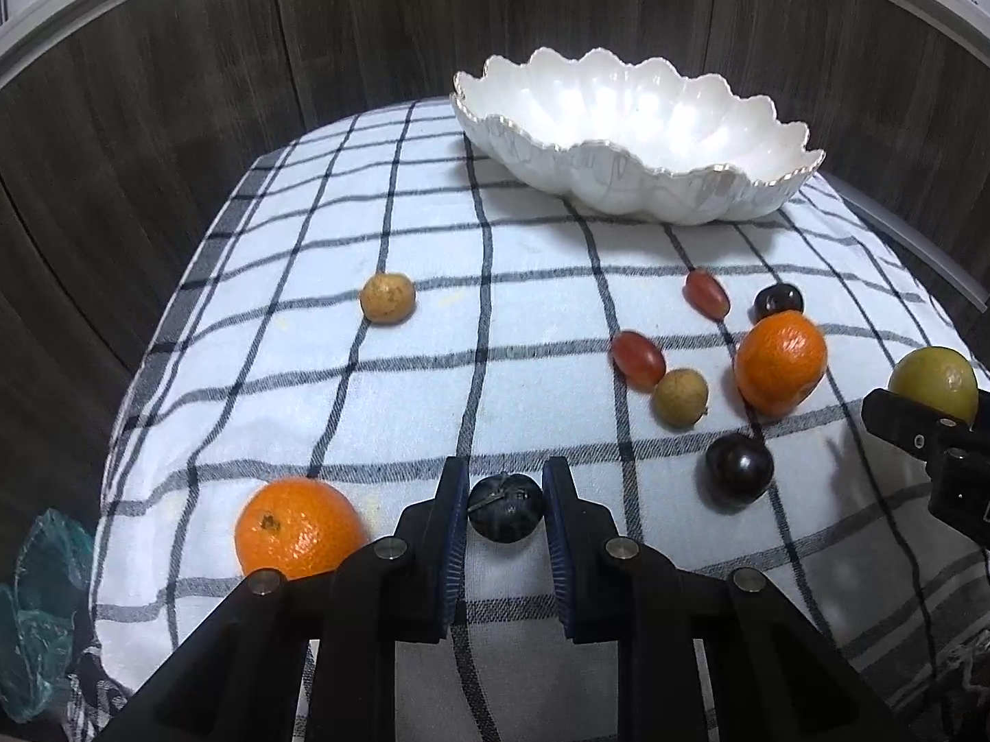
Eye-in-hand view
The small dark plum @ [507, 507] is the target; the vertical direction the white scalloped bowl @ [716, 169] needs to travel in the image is down.
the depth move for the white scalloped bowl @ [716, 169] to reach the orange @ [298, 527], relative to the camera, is closer
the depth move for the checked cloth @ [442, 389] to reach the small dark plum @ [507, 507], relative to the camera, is closer
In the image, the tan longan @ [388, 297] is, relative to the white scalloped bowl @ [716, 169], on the left.
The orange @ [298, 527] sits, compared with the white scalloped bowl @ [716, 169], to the left in the photo.
